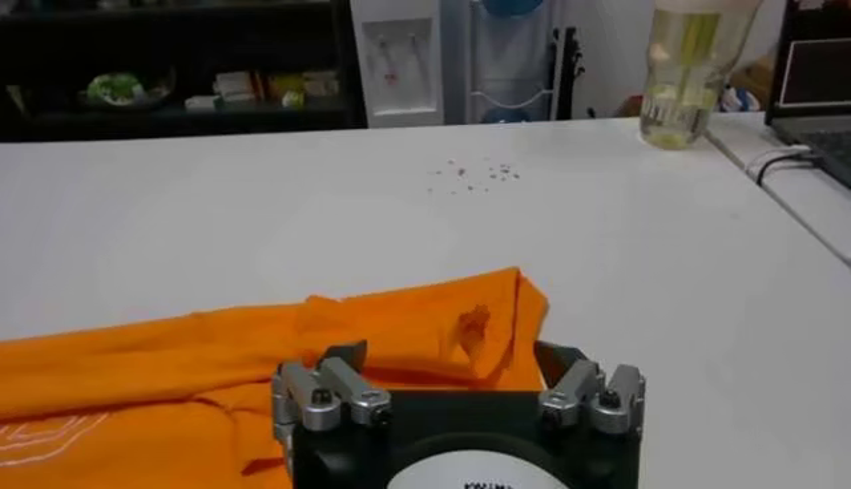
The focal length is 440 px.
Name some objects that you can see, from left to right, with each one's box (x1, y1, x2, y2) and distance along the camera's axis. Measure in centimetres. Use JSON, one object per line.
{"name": "orange t-shirt", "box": [0, 268, 547, 489], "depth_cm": 31.0}
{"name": "black shelf", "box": [0, 0, 366, 141], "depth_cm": 193.7}
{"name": "green and white object", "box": [86, 73, 146, 106], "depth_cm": 174.6}
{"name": "small box", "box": [185, 96, 221, 112], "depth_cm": 182.7}
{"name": "green and white object", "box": [641, 0, 762, 149], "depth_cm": 48.6}
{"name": "black laptop", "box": [766, 0, 851, 187], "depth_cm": 56.9}

